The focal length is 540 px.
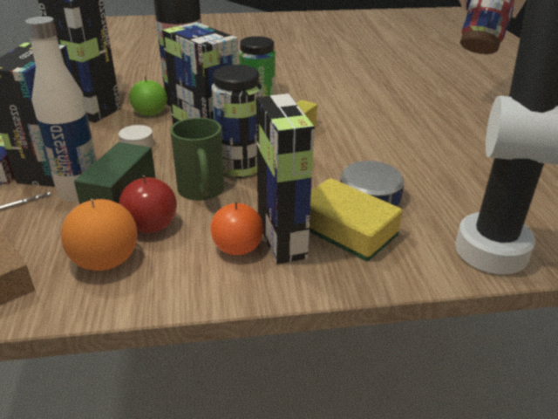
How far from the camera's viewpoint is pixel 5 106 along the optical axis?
689 mm

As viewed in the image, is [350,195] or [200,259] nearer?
[200,259]

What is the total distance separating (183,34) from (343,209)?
1.177 feet

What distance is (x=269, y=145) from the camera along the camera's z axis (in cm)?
56.4

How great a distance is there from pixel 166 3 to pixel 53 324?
0.56 m

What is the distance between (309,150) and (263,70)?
0.43 metres

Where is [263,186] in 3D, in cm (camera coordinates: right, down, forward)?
(-1.8, -2.7, 62.3)

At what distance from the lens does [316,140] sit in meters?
0.88

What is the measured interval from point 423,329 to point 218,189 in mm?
936

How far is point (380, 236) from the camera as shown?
627mm

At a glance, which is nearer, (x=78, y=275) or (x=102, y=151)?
(x=78, y=275)

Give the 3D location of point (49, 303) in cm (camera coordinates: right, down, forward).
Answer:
(-24.3, 9.9, 56.8)

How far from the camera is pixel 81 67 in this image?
2.841 ft

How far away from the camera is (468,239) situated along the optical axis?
613 millimetres

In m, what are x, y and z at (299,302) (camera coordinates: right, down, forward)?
(0.022, 0.099, 0.573)

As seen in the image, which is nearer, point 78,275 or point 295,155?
point 295,155

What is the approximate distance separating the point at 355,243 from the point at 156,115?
0.49 m

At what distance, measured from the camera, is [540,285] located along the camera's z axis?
599 mm

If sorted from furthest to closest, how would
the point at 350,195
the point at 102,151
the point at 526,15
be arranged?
the point at 102,151 > the point at 350,195 > the point at 526,15

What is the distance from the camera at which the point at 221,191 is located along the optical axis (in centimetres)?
74.3

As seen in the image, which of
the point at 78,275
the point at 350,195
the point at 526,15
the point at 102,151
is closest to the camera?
the point at 526,15

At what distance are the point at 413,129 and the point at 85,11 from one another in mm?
562

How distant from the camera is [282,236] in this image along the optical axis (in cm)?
60.0
